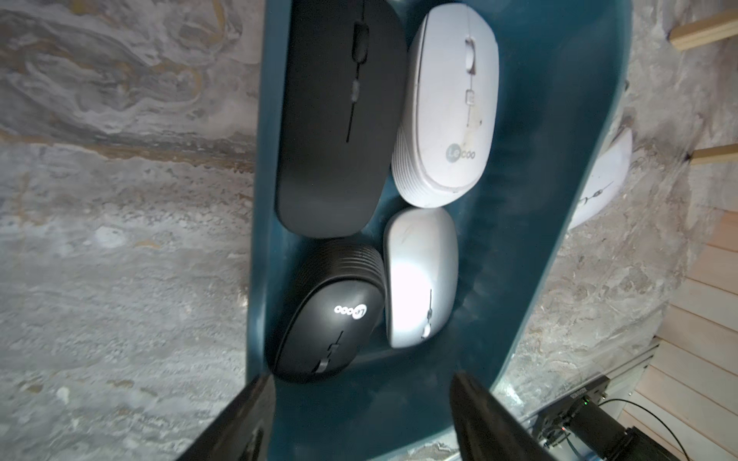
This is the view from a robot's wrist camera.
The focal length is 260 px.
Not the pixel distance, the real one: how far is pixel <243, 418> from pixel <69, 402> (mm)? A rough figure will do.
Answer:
roughly 145 mm
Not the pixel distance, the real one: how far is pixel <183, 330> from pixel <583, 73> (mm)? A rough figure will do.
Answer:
roughly 246 mm
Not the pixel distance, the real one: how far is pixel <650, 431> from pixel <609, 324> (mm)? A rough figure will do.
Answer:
roughly 465 mm
